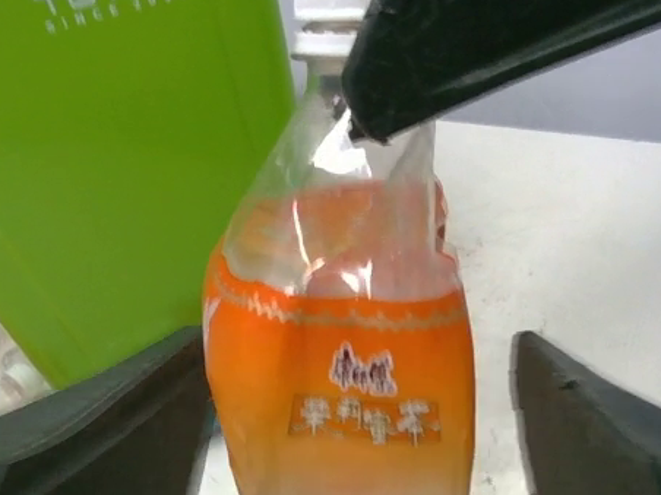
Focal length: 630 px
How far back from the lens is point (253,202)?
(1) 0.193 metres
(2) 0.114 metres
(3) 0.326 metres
2
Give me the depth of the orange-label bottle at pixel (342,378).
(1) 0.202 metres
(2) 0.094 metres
2
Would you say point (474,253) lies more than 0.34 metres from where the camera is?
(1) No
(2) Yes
2
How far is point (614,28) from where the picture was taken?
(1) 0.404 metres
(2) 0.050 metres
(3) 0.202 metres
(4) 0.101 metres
4
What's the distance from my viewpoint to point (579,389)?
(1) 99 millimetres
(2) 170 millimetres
1
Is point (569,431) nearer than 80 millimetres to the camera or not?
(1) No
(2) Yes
1
